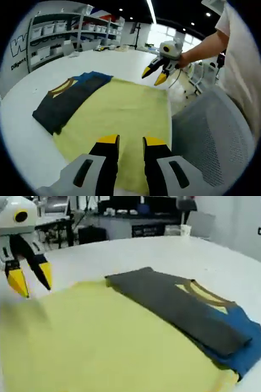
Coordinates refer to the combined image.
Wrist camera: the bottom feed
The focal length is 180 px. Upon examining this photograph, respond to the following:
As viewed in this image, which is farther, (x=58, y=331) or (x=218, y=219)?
(x=218, y=219)

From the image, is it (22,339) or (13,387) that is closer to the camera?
(13,387)

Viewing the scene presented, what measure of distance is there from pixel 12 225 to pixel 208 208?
2.713 metres

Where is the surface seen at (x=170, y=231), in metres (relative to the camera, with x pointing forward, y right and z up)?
(2.347, 0.565, 0.865)

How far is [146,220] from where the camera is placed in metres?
2.355

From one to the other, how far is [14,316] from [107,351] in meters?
0.197

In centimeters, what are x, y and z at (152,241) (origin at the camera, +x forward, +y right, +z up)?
(88.1, 11.6, 26.9)

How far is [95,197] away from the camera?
5623 mm

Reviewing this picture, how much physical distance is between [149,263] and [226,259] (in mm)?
434

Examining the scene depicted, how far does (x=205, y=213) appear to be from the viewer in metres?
2.143

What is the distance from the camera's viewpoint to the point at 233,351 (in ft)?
0.739

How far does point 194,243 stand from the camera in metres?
0.933

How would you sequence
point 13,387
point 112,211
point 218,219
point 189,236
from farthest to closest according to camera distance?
point 112,211 > point 218,219 > point 189,236 > point 13,387

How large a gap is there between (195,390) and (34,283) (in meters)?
0.418

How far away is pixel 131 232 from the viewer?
2299mm

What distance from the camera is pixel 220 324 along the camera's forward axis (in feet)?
0.948

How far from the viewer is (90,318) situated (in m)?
0.289

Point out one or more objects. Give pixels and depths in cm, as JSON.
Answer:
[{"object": "sheet", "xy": [95, 357], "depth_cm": 21.7}]
